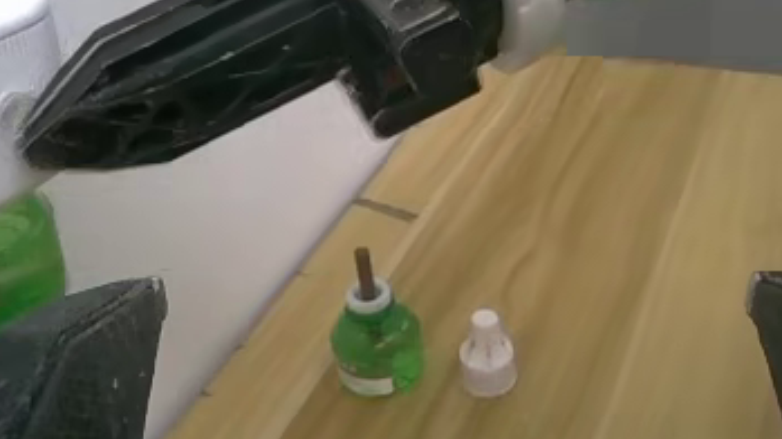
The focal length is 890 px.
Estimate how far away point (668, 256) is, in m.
0.482
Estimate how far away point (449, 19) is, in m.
0.161
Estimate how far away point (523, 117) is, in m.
0.612
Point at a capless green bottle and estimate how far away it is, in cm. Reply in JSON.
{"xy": [366, 334], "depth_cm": 42.2}
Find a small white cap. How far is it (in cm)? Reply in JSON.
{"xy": [485, 355], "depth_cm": 42.2}
